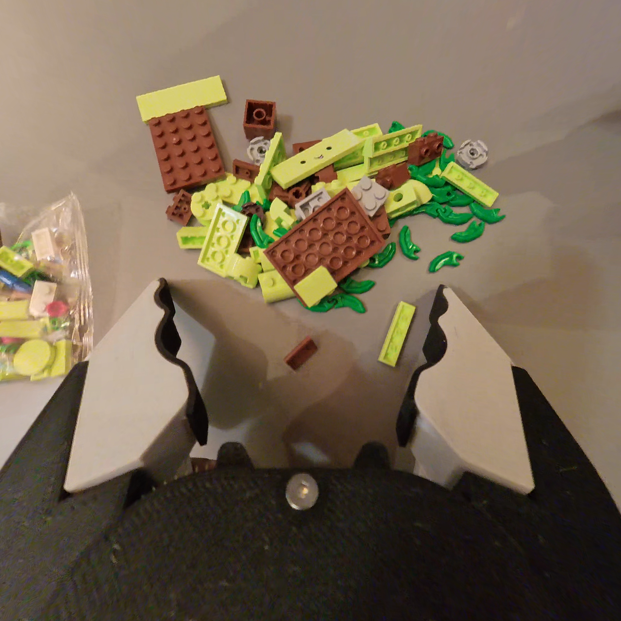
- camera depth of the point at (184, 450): 67 millimeters
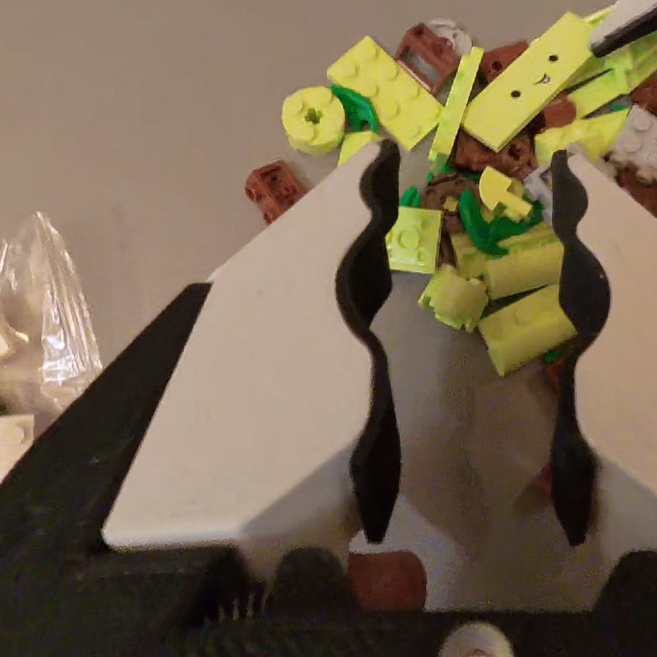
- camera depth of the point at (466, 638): 56 millimeters
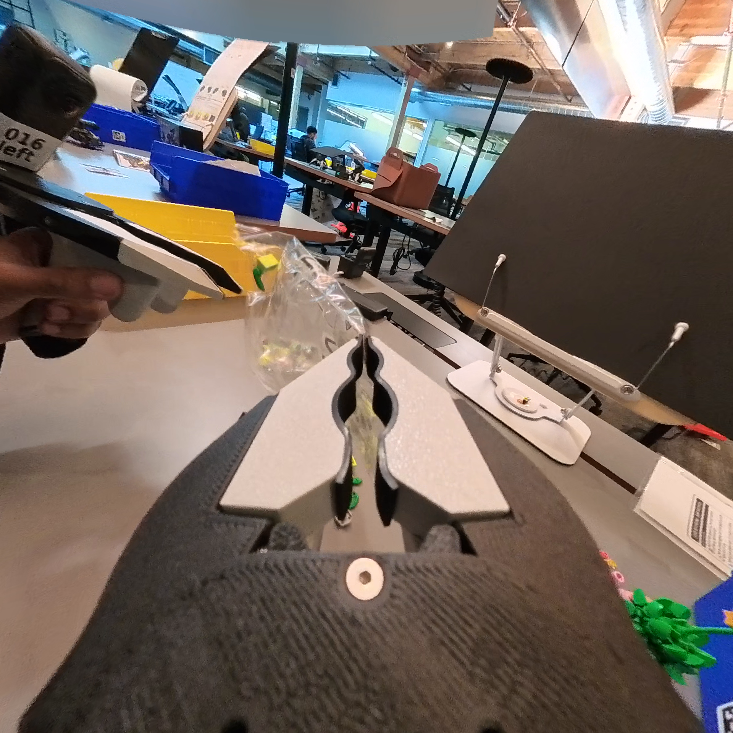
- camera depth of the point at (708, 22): 3316 millimeters
